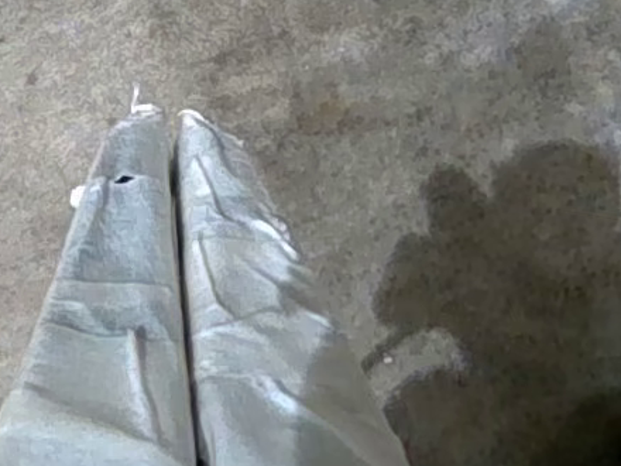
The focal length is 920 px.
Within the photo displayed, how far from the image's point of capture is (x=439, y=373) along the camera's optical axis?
600 mm

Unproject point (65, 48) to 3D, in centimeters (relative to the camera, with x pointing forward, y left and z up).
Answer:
(53.5, 14.8, 11.2)

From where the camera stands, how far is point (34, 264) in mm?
542

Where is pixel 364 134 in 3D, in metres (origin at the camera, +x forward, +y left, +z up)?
(0.576, -0.029, 0.060)

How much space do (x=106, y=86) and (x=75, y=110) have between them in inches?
0.94

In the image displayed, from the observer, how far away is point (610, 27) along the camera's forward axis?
1.964ft

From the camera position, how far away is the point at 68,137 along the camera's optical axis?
0.540m

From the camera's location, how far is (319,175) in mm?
573

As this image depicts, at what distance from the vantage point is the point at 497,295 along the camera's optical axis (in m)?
0.602

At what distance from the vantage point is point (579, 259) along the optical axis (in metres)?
0.610

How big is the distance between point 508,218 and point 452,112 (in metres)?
0.073

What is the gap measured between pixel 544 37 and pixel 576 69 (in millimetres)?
28

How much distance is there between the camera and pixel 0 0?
0.524 m

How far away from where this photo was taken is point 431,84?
0.580 m

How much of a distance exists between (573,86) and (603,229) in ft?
0.289

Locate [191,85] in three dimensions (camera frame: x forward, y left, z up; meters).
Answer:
(0.551, 0.074, 0.089)
